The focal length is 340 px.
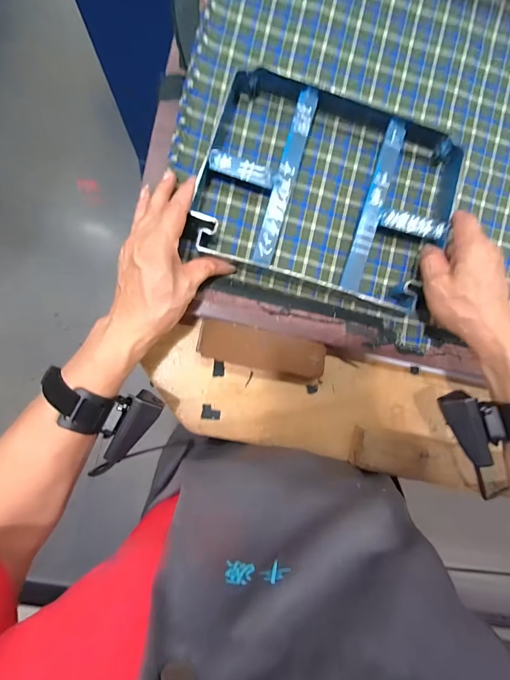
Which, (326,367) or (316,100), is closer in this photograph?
(316,100)

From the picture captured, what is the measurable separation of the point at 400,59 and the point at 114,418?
50.1 cm

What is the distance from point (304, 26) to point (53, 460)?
1.669ft

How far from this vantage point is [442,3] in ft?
1.31

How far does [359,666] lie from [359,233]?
1.105ft

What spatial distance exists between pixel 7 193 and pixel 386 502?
1620 mm

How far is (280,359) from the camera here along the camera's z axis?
1.294 feet

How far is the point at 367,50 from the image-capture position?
0.39 m

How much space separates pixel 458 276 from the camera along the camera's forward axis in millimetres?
323

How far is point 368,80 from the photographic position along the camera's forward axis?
389 millimetres

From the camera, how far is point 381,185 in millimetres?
364

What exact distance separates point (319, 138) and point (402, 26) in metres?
0.17

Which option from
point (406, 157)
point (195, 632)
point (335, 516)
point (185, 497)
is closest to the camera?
point (195, 632)

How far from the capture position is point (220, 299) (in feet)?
1.25

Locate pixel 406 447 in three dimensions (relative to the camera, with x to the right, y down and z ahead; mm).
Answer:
(178, 127, 404)

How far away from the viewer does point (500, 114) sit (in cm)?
40.6

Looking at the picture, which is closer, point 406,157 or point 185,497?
point 185,497

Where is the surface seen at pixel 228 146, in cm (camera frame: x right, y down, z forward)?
(-2.8, -20.9, 37.1)

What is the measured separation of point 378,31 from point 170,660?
57.4 cm

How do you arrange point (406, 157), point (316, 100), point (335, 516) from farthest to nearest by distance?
point (406, 157)
point (316, 100)
point (335, 516)

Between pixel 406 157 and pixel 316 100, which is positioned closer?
pixel 316 100

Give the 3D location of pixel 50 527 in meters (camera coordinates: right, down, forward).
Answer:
(-0.181, 0.166, 0.303)

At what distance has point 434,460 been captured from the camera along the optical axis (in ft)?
1.35
